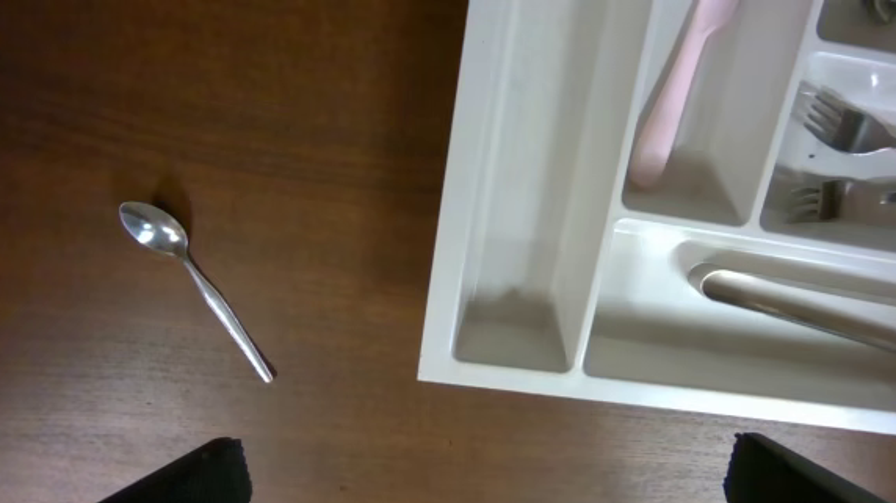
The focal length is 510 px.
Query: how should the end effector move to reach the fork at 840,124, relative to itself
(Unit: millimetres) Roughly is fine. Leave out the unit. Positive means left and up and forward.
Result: [-218, 23, 256]
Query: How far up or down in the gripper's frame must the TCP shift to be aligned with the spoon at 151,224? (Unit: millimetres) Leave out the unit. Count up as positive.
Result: -28
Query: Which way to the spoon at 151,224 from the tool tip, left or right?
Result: left
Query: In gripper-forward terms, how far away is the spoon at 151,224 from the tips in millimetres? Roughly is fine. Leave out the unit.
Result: 212
